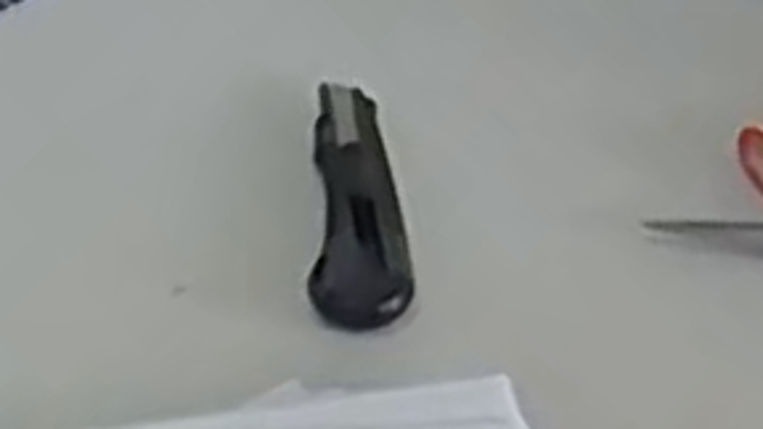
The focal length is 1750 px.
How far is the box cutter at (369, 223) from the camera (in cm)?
69.8
